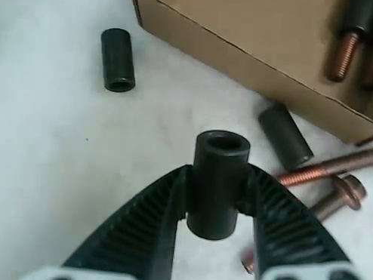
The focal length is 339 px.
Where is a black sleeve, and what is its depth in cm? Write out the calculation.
Pixel: (218, 172)
Edge pixels: (210, 239), (226, 131)
Apparent size = sqrt((226 - 210)^2 + (239 - 131)^2) = 109 px
True size: about 4.0 cm
Distance from the camera = focal length * true size / apparent size = 339 * 4.0 / 109 = 12.4 cm
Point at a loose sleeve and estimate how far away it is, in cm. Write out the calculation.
Pixel: (117, 58)
Edge pixels: (114, 28), (120, 92)
Apparent size = sqrt((120 - 114)^2 + (92 - 28)^2) = 64 px
True size: about 4.0 cm
Distance from the camera = focal length * true size / apparent size = 339 * 4.0 / 64 = 21.2 cm
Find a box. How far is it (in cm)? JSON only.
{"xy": [224, 44], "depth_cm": 18.0}
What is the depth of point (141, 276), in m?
0.079
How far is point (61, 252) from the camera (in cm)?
18.1
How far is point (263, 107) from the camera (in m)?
0.217
